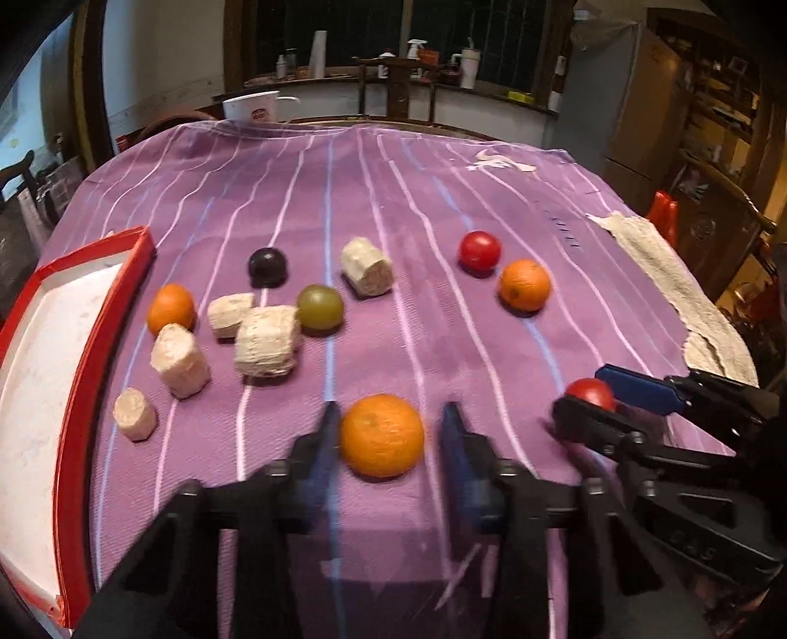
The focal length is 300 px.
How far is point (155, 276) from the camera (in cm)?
18.8
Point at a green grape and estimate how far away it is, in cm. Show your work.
Pixel: (320, 307)
Endpoints: (320, 285), (320, 330)
Size in pixels = 330 − 285 = 45 px
Physical size ≈ 2.4 cm
Depth = focal length × physical size / size in pixels = 300 × 2.4 / 45 = 16.0 cm
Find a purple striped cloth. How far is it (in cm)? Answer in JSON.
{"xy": [220, 191], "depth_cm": 28.0}
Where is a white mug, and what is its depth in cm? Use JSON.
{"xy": [258, 107], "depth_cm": 36.9}
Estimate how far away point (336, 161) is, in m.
0.350
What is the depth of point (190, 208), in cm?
25.3
